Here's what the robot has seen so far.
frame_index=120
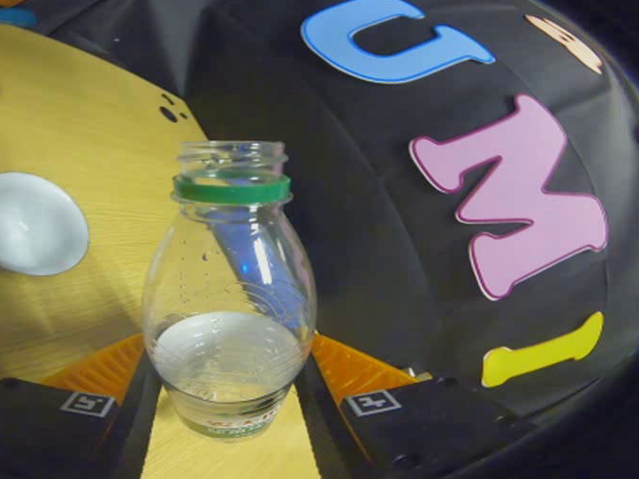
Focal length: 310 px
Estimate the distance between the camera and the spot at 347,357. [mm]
~121 mm
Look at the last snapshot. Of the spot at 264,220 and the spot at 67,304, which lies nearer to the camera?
the spot at 264,220
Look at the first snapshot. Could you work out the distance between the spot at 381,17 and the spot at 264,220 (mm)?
~555 mm
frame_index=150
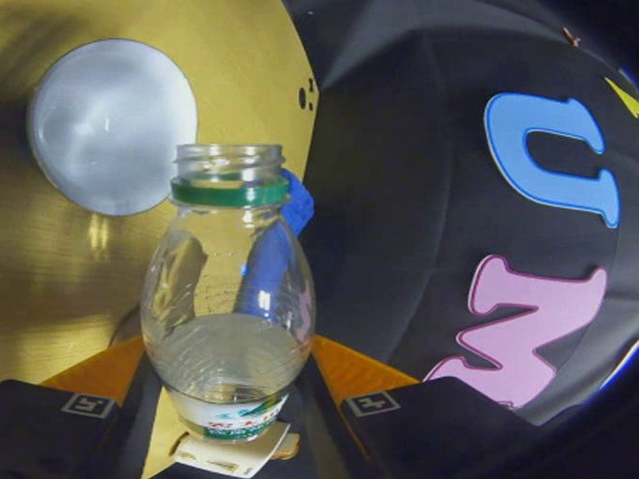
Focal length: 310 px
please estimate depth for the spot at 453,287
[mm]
~456 mm
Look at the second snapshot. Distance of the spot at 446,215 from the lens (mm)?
~481 mm
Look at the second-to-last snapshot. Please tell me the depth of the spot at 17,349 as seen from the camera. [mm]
~104 mm
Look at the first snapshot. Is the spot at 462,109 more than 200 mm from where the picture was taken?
yes
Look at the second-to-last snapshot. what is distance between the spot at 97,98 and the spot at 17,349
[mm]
~373 mm
